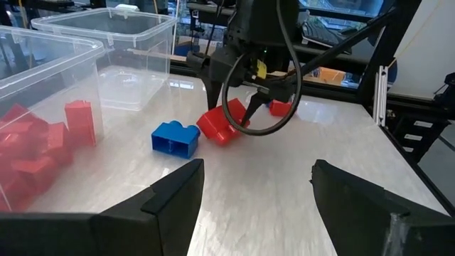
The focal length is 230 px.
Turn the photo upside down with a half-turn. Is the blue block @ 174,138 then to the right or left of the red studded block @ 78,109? left
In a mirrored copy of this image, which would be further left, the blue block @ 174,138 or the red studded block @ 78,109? the blue block
